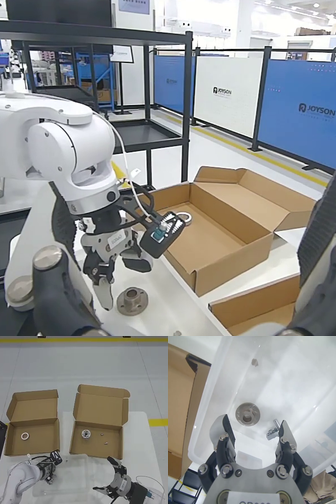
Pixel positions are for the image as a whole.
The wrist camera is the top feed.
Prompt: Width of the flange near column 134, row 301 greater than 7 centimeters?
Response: no

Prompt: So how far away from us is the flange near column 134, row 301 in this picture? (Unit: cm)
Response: approximately 43.7 centimeters

